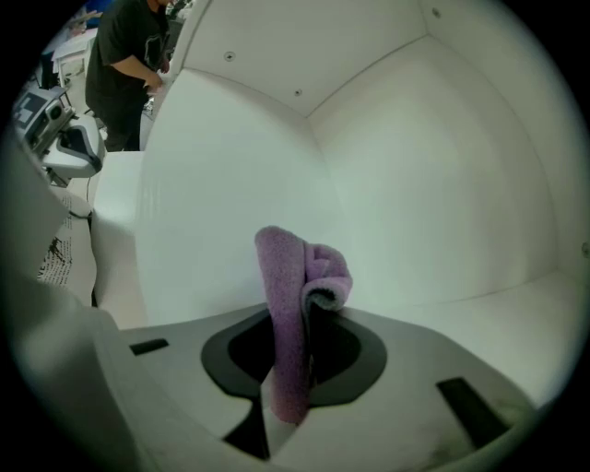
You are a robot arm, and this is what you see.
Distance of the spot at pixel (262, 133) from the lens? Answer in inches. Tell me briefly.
It's 6.4 inches away.
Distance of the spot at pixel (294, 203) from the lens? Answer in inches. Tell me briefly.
It's 6.6 inches away.
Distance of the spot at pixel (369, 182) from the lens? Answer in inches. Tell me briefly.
It's 7.4 inches away.
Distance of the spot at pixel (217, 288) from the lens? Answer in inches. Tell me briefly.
It's 3.7 inches away.
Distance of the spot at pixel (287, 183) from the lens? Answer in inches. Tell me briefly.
It's 6.6 inches away.
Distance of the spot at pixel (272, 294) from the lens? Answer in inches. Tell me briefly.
It's 3.2 inches away.
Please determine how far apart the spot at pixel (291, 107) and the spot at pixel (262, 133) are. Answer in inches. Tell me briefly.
Approximately 5.1 inches.
